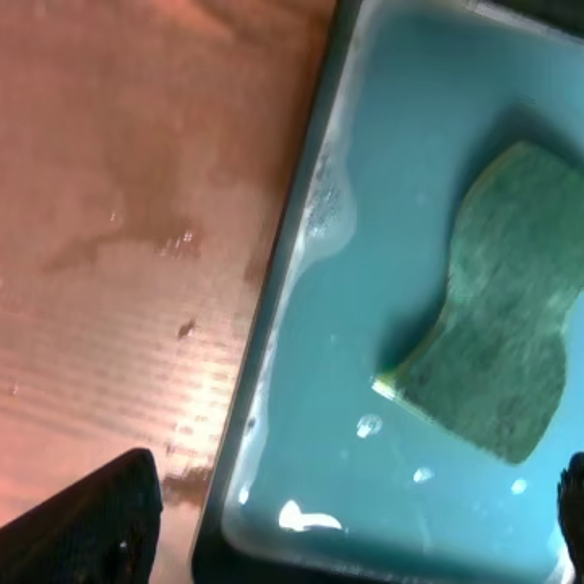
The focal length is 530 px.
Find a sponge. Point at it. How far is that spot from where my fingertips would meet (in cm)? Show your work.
Where the fingertips would meet: pixel (355, 479), depth ≈ 9.5 cm
Sponge: pixel (519, 325), depth ≈ 21.1 cm
Forward = object depth - fingertip depth = 21.1 - 9.5 = 11.6 cm
Right of the fingertips ≈ 6.4 cm
Down from the fingertips ≈ -2.1 cm
Total distance = √(forward² + right² + down²) = √(11.6² + 6.4² + (-2.1)²) = 13.4 cm
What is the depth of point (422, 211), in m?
0.224
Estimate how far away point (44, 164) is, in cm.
21.2
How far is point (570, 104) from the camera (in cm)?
22.2
